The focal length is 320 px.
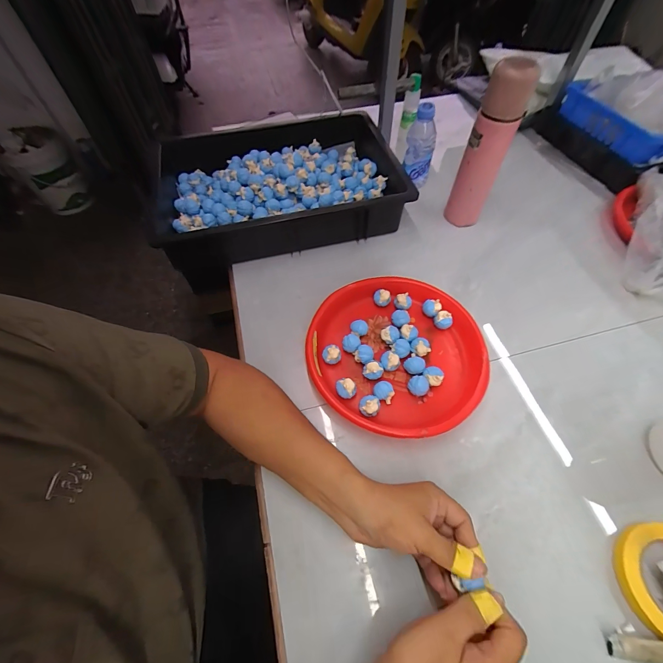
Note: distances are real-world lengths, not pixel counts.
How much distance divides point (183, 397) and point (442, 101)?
3.510ft

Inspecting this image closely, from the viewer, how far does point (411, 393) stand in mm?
449

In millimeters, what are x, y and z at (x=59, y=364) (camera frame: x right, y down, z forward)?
(-206, 25, 244)

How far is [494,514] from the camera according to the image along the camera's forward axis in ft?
1.239

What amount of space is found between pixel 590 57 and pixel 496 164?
0.561 m

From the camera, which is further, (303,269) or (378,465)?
(303,269)

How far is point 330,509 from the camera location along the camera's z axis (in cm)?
33.7

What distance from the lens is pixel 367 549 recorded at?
0.366 meters

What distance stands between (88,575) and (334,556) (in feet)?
0.775

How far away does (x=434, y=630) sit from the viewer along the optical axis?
26.6 cm

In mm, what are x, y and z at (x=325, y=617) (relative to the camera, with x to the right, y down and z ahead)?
(-6, 298, 336)

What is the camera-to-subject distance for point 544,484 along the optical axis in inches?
15.42

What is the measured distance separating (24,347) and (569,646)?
54.3cm

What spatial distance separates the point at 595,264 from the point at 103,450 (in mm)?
779

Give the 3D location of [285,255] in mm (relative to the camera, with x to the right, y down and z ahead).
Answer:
(-85, -142, 598)

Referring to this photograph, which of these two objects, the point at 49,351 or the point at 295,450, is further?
the point at 295,450

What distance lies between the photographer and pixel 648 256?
0.526m

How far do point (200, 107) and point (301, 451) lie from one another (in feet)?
8.795

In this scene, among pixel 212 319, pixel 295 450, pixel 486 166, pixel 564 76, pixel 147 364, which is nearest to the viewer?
pixel 147 364

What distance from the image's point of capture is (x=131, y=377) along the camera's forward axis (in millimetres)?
299

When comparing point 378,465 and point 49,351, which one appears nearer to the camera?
point 49,351

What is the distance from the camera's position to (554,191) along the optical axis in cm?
68.8

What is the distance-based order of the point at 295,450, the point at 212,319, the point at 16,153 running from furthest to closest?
the point at 16,153, the point at 212,319, the point at 295,450
